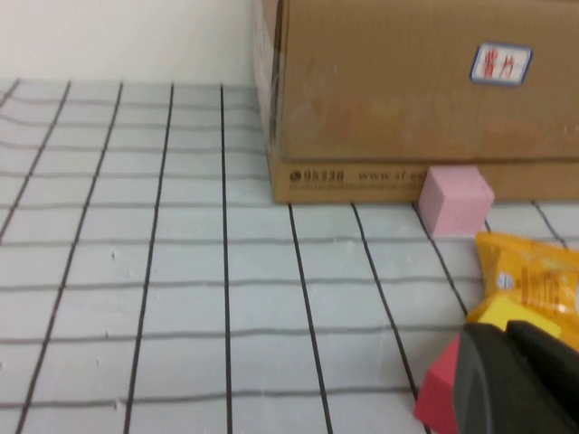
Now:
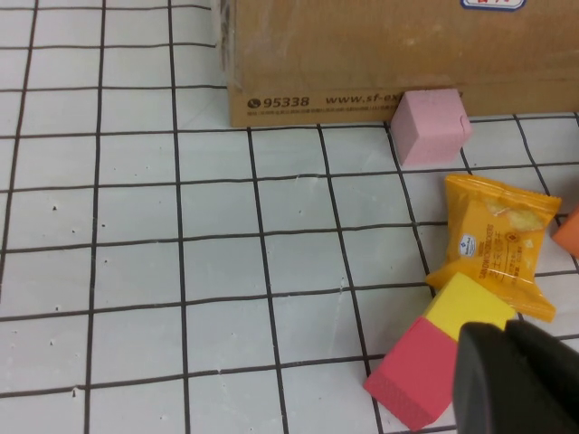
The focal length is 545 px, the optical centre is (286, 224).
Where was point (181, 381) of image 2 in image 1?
[224, 400]
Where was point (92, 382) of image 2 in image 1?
[135, 395]
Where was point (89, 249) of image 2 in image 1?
[141, 287]
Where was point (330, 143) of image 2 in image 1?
[364, 216]
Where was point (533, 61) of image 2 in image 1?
[541, 140]
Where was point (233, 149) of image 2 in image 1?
[276, 218]
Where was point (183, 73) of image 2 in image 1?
[232, 168]
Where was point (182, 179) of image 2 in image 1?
[229, 238]
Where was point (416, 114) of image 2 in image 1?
[441, 183]
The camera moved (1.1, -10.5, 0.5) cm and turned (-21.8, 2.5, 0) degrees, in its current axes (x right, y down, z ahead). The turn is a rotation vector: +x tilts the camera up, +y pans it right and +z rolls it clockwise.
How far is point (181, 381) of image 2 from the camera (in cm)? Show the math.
Match in image 1: (224, 400)
Lens distortion: small
With the camera's turn undone = (224, 400) rotated by (21.8, -2.5, 0) degrees = (203, 187)
Shift in y = 187 − 381 = -194 px
Pixels from centre = 187 − 224 = -37 px
Depth = (focal length × move down − pixels from centre × move ahead) ÷ shift = (545 × (-10.5) − (-37) × 0.5) ÷ (-194) = (-5722.5 − (-18.5)) ÷ (-194) = -5704 ÷ (-194) = 29.4 cm
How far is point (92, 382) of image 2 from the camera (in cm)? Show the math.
Match in image 1: (135, 395)
Lens distortion: small
With the camera's turn undone = (135, 395) rotated by (21.8, -2.5, 0) degrees = (116, 183)
Shift in y = 183 − 382 = -199 px
Pixels from centre = 183 − 224 = -41 px
Depth = (focal length × move down − pixels from centre × move ahead) ÷ shift = (545 × (-10.5) − (-41) × 0.5) ÷ (-199) = (-5722.5 − (-20.5)) ÷ (-199) = -5702 ÷ (-199) = 28.7 cm
